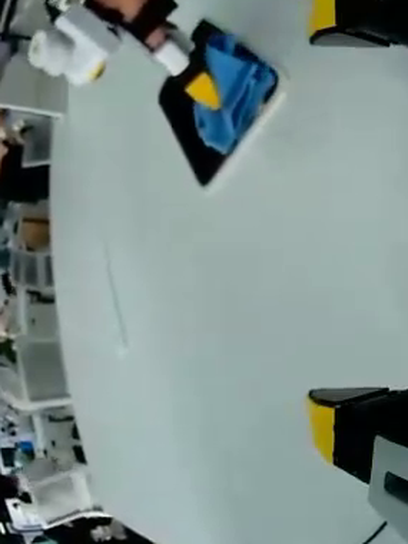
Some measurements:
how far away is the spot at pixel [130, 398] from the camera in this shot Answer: 21.2 inches.
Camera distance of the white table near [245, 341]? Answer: 12.1 inches.
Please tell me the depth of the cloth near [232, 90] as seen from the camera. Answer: 10.8 inches.
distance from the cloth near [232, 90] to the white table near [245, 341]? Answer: 10.2 inches.
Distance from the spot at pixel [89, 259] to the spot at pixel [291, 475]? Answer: 26.0 inches.
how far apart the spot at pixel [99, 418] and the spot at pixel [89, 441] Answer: 8.2 inches.
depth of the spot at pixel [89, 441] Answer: 32.4 inches.
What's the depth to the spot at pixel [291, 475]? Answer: 9.8 inches.
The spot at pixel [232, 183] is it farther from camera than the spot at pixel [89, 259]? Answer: No.
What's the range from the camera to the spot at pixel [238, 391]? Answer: 12.4 inches.
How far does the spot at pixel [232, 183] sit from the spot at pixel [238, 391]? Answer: 8.9 inches.
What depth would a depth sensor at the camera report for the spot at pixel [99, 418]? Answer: 28.2 inches.
